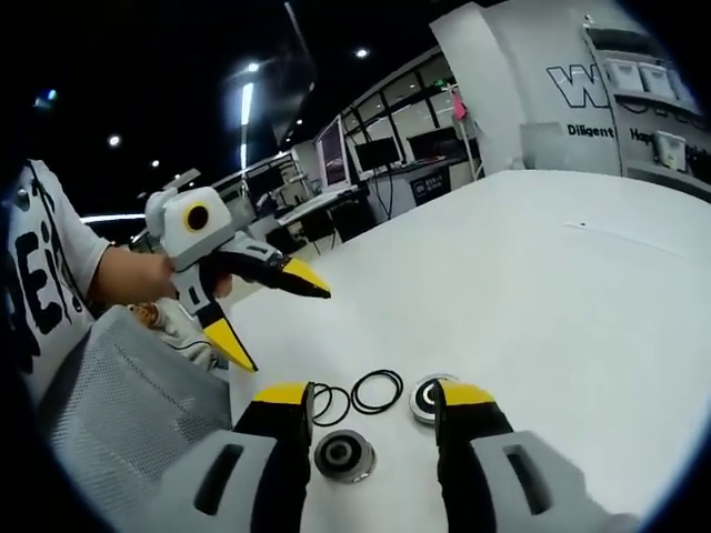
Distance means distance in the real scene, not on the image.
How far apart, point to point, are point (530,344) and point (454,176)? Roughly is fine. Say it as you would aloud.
two hundred forty-one centimetres

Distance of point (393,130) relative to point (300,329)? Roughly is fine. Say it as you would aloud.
four hundred twenty-three centimetres

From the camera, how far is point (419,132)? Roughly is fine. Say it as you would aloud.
three hundred twenty-seven centimetres

